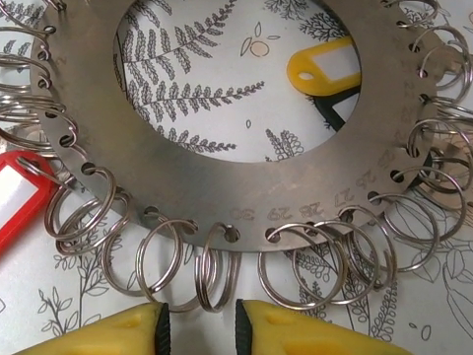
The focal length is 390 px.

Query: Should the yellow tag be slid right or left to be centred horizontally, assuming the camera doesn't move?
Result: left
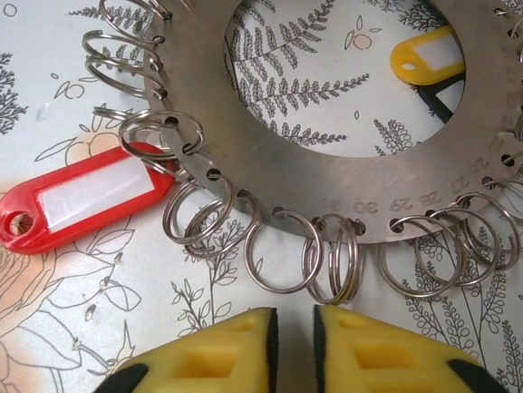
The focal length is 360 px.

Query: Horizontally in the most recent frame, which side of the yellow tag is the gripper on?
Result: left
